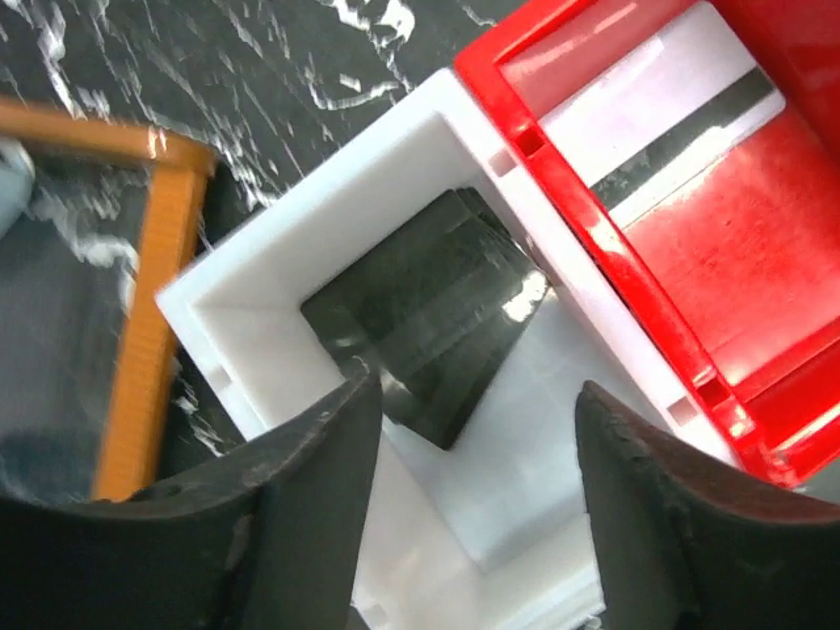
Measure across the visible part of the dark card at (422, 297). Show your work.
True span ≈ 7.6 cm
Opposite edges: (379, 244), (491, 380)
Span in pixels = √((491 − 379)² + (380 − 244)²) = 176 px
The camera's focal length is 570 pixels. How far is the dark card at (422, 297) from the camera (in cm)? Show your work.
Distance from the camera = focal length × true span ÷ span in pixels = 570 × 7.6 ÷ 176 = 24.6 cm
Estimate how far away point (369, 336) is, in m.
0.248
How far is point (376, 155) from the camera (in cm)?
17.6
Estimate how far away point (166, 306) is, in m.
0.182
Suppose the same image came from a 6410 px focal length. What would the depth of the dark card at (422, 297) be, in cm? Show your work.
Distance from the camera = focal length × true span ÷ span in pixels = 6410 × 7.6 ÷ 176 = 276.8 cm
